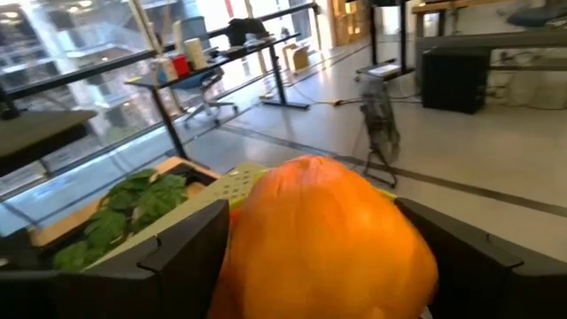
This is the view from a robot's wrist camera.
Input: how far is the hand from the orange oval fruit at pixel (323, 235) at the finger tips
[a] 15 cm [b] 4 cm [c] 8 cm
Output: b
